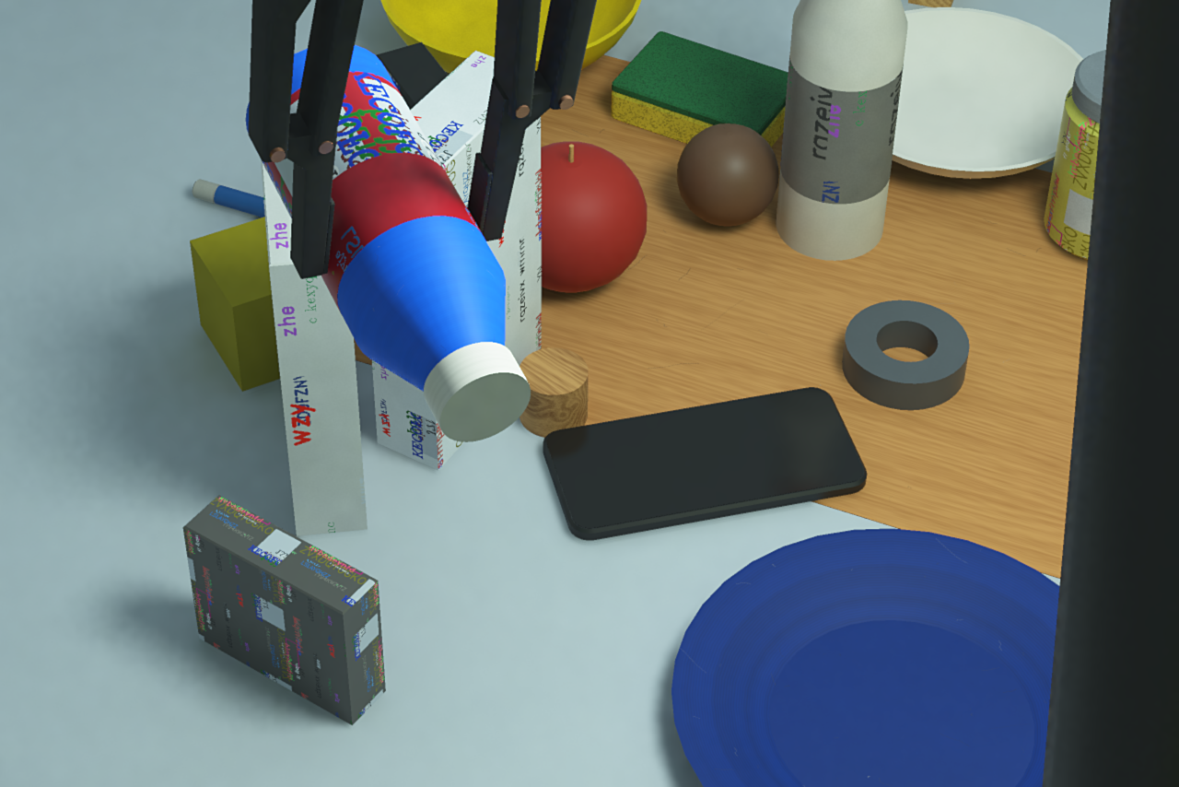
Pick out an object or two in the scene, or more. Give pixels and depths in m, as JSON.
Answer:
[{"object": "bowl", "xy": [980, 93], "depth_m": 1.468}, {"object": "box", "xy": [315, 388], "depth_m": 1.140}]

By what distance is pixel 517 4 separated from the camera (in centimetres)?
72.5

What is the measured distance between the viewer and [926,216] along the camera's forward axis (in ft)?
4.56

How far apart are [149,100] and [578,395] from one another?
1.238ft

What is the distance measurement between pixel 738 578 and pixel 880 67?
0.953 ft

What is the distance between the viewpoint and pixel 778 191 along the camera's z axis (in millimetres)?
1368

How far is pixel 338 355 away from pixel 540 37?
0.43 m

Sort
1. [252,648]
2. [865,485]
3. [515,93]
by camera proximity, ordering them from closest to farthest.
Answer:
[515,93] → [252,648] → [865,485]

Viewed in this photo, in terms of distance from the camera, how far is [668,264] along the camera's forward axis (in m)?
1.36

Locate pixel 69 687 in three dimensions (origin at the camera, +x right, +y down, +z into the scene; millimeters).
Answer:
(-239, 135, 1136)

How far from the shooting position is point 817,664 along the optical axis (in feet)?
3.76

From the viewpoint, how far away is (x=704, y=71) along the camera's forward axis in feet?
4.73

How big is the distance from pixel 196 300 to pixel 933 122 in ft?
1.45

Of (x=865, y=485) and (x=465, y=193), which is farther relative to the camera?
(x=865, y=485)

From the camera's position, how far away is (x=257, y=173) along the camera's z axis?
141.2 cm

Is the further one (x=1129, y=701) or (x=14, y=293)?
(x=14, y=293)

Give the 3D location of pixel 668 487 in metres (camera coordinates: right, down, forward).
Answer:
(0.039, 0.046, 1.221)

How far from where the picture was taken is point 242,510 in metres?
1.11
